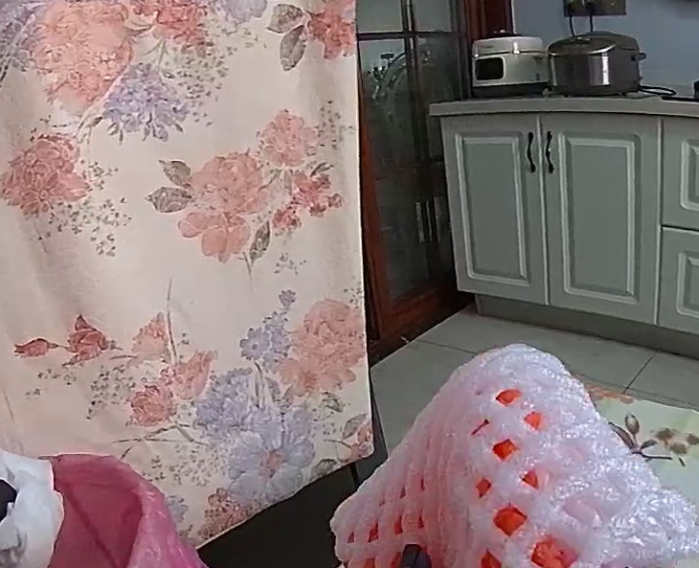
Query: What's the camera depth reading for pixel x=598, y=94? Roughly is fine. Don't use digits.
Result: Five feet
Query: Tell me how far into the scene pixel x=501, y=62 sits, measured from the camera. Roughly is fine. Don't use digits.
Result: Six feet
Query: Depth reading at pixel x=469, y=27? Roughly is fine. Don't use digits.
Result: Seven feet
Query: Find the real distance, not the image one, between pixel x=598, y=94 and pixel x=484, y=257. Roughly is fine. Don't use digits.
Result: Two feet
Query: Estimate how far from the lens pixel x=484, y=257 is. Roughly is fine. Don't use digits.
Result: Seven feet
Query: depth of pixel x=191, y=191
Roughly is fine. Don't use digits.
Result: Two feet
